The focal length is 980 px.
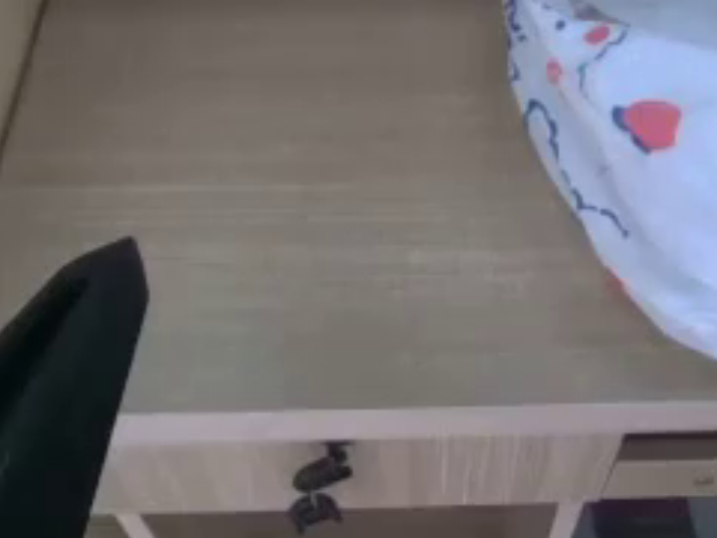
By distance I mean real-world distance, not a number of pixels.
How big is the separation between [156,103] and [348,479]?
0.764 ft

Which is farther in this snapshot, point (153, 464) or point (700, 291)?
point (153, 464)

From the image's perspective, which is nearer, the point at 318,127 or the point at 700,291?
the point at 700,291

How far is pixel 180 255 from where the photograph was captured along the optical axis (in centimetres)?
49.0

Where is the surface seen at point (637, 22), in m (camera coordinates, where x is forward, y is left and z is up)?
(0.564, -0.164, 0.142)

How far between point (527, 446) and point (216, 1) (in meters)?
0.325

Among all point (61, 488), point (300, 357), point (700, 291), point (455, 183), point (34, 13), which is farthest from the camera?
point (34, 13)

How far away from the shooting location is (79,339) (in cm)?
11.0

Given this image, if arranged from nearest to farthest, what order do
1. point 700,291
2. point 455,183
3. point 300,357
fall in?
point 700,291 < point 300,357 < point 455,183

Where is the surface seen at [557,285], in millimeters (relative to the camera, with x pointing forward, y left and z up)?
(470, -98, -9)

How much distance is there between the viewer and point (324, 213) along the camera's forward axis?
0.502 m

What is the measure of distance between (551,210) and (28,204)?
10.56 inches

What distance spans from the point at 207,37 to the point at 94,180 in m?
0.120

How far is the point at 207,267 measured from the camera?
0.485 m

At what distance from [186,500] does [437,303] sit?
7.18 inches

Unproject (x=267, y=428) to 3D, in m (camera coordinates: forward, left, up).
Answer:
(0.447, 0.041, -0.074)

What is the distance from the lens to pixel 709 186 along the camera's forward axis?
389 mm

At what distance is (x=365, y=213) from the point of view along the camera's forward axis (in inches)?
19.73

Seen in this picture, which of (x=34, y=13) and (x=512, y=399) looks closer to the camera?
(x=512, y=399)

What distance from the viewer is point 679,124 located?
1.295 feet

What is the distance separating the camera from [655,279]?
0.423 metres

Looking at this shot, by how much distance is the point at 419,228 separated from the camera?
49.3cm

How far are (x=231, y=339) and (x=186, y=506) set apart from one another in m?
0.132
